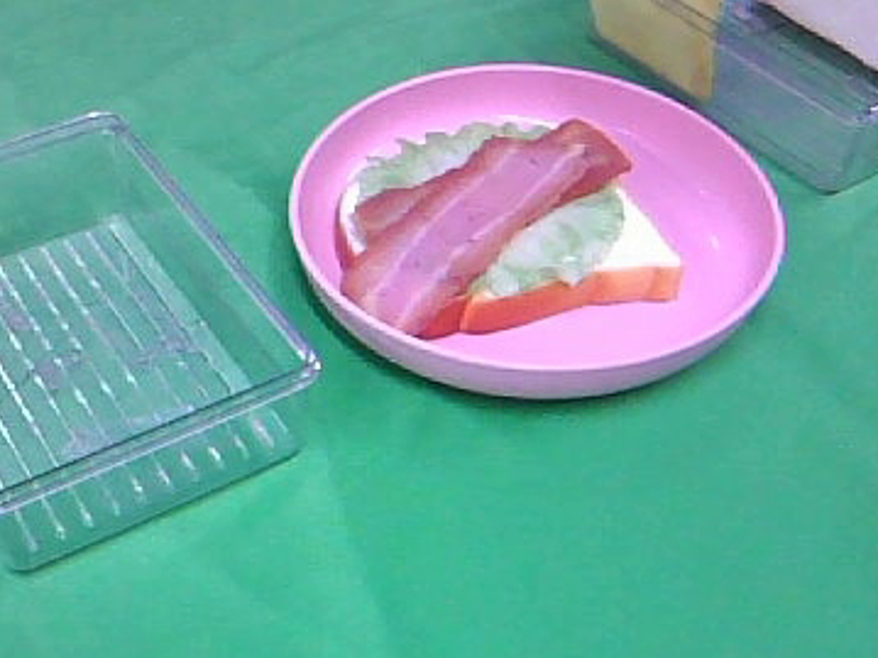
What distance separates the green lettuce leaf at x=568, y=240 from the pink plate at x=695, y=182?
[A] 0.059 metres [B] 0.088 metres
[B] 0.088 metres
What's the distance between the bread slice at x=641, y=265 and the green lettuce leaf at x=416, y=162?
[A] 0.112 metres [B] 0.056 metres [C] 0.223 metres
[A] 0.112 metres
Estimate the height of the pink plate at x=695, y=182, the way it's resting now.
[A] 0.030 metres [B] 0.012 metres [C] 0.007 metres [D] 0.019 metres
[A] 0.030 metres
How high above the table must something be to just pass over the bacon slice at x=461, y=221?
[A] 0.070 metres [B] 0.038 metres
[B] 0.038 metres
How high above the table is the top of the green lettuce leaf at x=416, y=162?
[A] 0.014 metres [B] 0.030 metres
[B] 0.030 metres
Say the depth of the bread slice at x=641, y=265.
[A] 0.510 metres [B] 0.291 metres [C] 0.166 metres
[A] 0.510 metres
